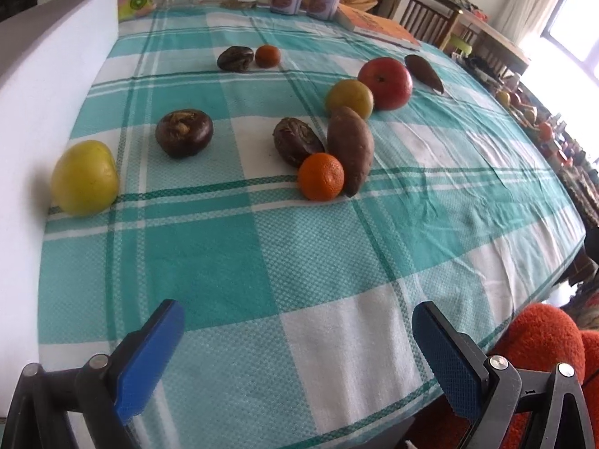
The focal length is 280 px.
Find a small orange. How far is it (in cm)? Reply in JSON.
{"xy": [321, 175], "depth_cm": 18.6}
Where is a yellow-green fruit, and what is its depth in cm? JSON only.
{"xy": [85, 180], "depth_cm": 12.8}
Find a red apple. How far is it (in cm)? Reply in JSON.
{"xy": [386, 76], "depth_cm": 26.8}
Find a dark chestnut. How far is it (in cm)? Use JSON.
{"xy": [183, 133], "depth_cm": 18.0}
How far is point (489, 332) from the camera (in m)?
0.177
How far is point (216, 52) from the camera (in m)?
0.305
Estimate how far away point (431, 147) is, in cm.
29.3
